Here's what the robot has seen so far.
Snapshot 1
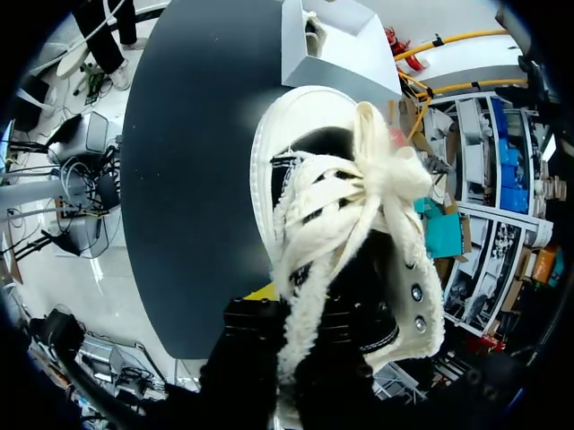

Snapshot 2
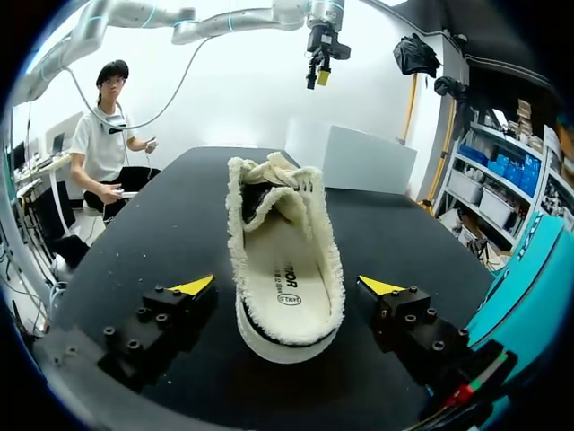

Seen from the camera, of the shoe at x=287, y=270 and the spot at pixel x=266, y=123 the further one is the spot at pixel x=266, y=123.
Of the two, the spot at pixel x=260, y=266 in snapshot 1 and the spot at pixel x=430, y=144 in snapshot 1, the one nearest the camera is the spot at pixel x=260, y=266 in snapshot 1.
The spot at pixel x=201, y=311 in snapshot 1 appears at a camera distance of 16.2 in.
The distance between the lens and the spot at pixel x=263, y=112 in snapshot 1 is 15.3 in.
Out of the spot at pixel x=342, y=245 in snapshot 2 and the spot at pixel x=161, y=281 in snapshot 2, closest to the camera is the spot at pixel x=161, y=281 in snapshot 2.
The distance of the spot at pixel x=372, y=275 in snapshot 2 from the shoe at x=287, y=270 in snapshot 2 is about 4.4 in.
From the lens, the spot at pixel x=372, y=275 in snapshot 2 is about 7.6 in away.
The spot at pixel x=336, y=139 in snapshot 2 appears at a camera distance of 14.4 in.
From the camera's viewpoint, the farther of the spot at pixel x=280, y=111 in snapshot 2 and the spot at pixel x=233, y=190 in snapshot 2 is the spot at pixel x=280, y=111 in snapshot 2.
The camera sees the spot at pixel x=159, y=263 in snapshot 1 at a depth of 14.0 in.
